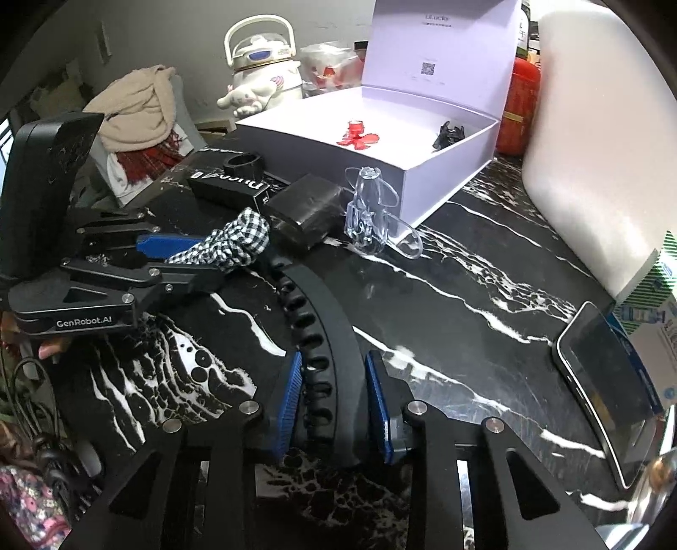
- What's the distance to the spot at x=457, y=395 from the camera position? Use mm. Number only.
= 116
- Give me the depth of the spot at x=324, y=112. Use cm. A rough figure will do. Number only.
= 31
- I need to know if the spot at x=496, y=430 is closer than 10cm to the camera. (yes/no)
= Yes
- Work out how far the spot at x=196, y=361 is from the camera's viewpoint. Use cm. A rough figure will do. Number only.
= 14
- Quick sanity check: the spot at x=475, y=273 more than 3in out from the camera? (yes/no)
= Yes
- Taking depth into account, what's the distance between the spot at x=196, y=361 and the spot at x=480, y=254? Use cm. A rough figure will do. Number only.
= 21
